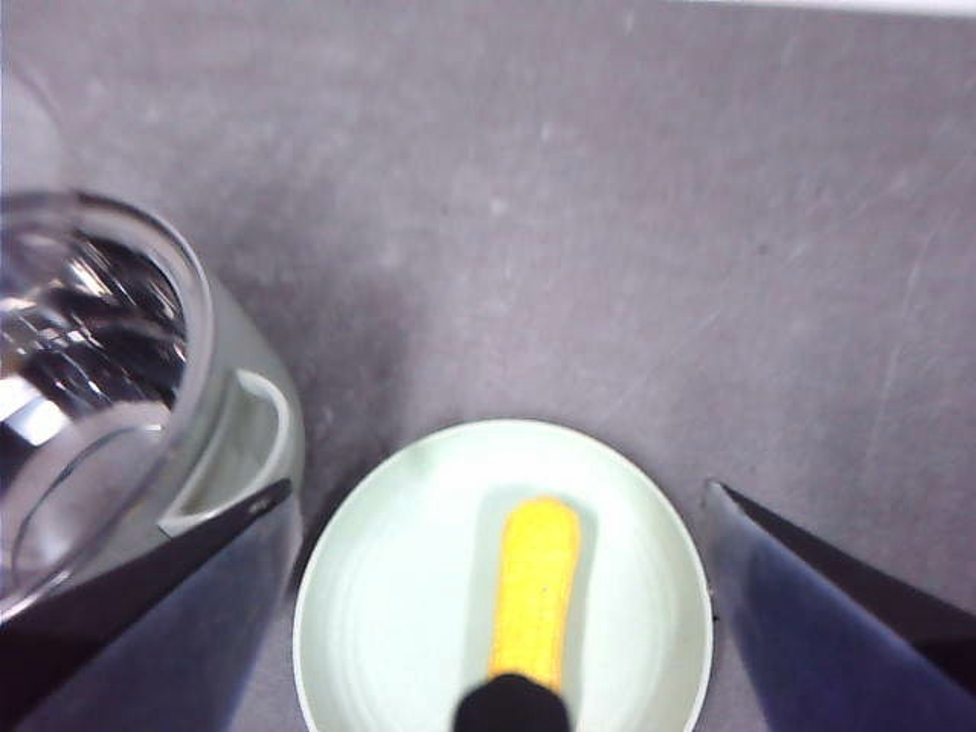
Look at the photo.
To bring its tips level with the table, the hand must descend twenty-four centimetres.
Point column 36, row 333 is seven centimetres above the table.
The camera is thirty-seven centimetres above the table.
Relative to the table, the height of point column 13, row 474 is two centimetres.
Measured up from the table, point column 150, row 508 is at thirteen centimetres.
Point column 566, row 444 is two centimetres above the table.
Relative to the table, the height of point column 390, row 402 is zero centimetres.
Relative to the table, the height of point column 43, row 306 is nine centimetres.
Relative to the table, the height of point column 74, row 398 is three centimetres.
